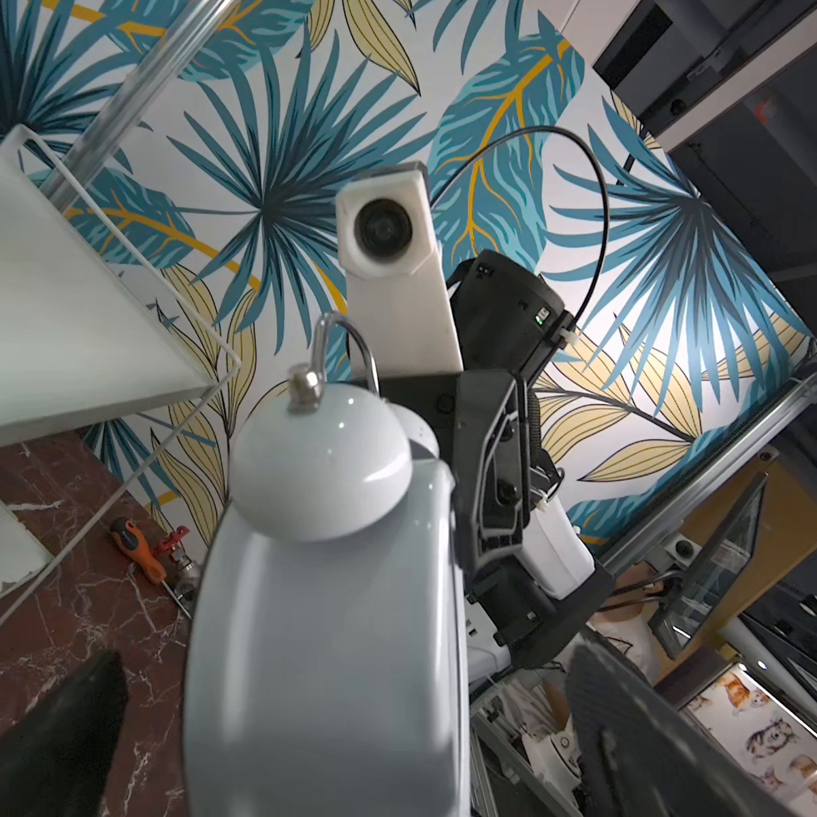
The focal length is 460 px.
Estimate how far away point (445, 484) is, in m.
0.095
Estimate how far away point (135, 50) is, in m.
0.680
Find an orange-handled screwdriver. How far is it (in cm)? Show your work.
Location: (126, 537)
Edges: (112, 522), (165, 576)
Span in the image = √((165 - 112)² + (576 - 522)²) = 76 px
Physical span ≈ 10.2 cm
Distance from the camera = focal length × physical span / span in the image = 460 × 10.2 / 76 = 61.7 cm
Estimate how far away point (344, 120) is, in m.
0.708
